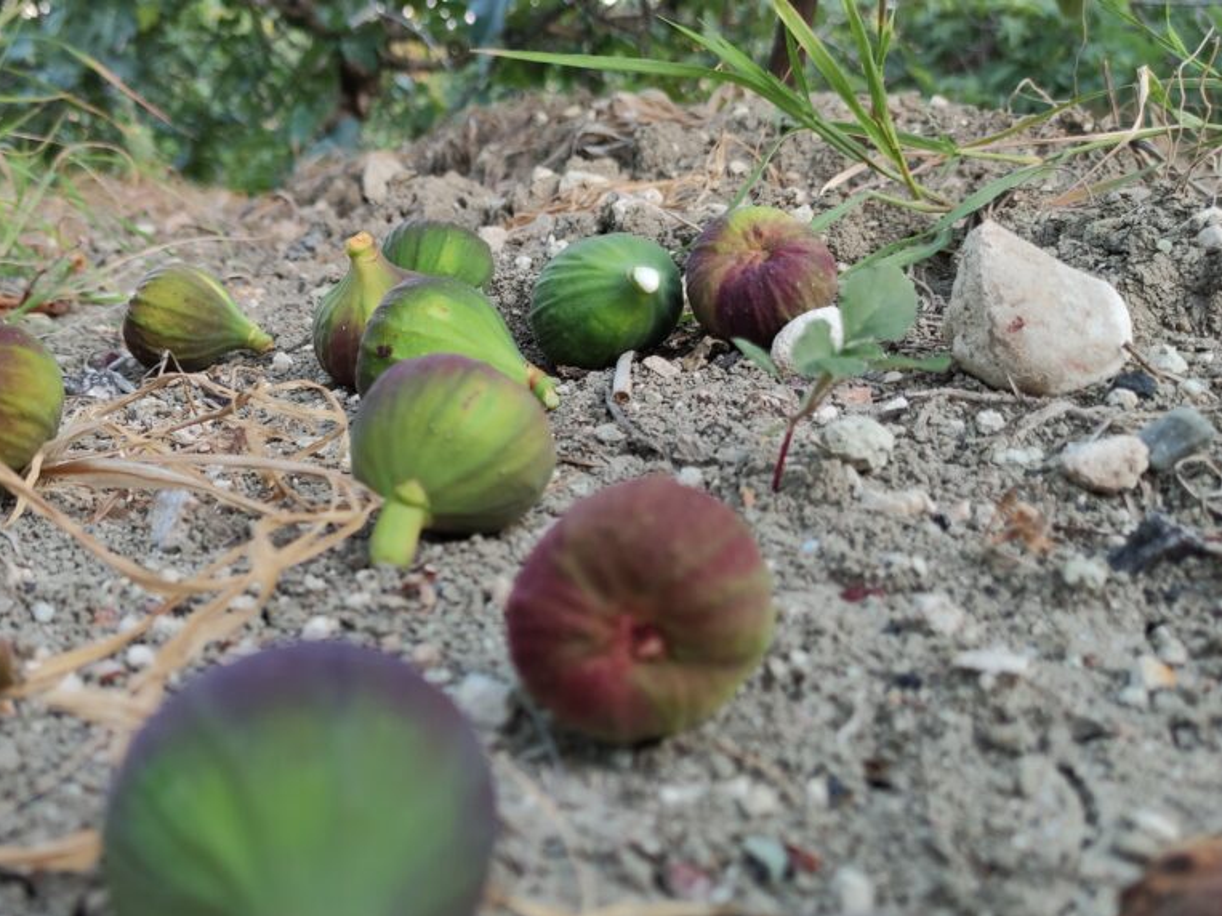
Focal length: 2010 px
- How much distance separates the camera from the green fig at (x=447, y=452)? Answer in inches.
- Depth: 14.8 in.
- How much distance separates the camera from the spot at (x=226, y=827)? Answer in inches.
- Depth: 10.3 in.
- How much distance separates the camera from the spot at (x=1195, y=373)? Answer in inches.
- Depth: 17.5 in.
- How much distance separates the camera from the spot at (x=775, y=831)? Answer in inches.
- Depth: 12.3 in.
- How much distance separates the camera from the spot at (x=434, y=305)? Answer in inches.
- Depth: 17.2 in.
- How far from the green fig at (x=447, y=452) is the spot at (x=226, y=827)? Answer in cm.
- Just about 13.0 cm.
